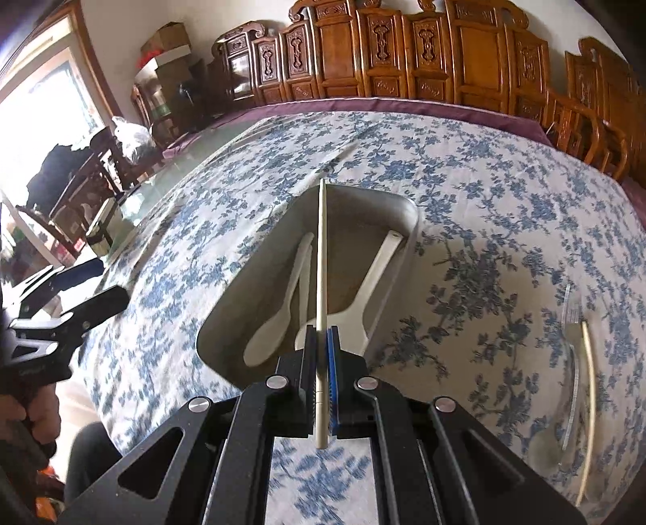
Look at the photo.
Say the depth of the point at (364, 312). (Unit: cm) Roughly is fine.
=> about 20cm
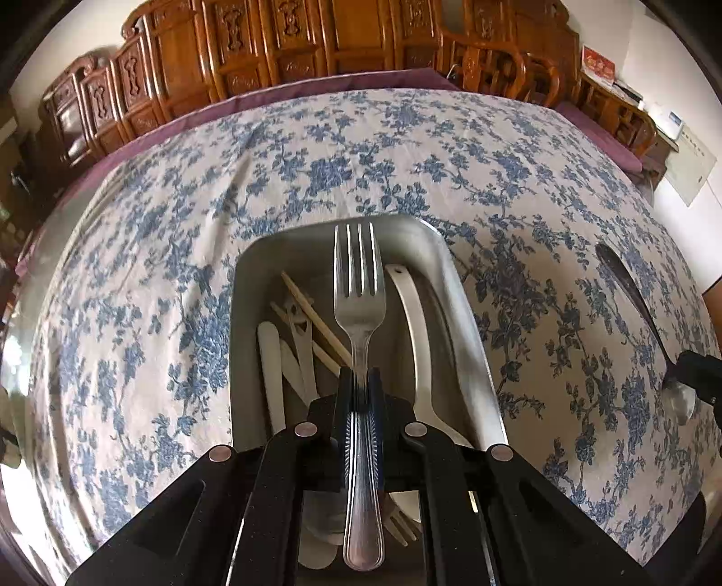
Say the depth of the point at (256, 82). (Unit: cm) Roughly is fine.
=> about 75cm
